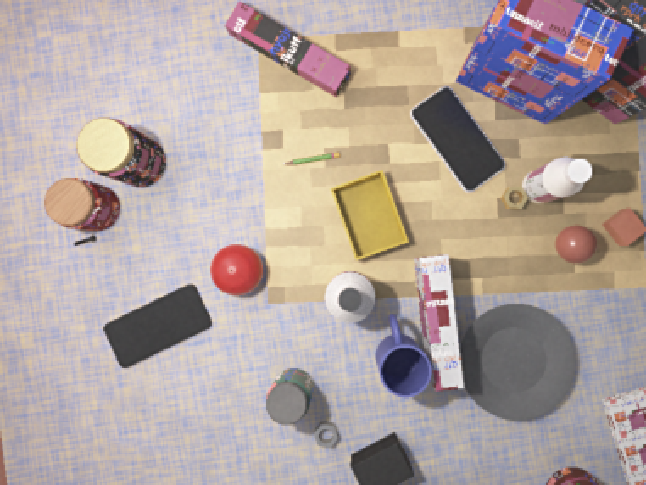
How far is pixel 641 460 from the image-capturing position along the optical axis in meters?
0.812

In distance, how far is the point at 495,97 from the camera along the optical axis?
83.7cm

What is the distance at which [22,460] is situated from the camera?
0.874 metres

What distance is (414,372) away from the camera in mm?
833

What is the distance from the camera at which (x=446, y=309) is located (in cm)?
76.2

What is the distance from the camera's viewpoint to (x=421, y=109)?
849mm

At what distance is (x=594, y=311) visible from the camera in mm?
835

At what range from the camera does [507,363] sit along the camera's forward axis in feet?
2.742
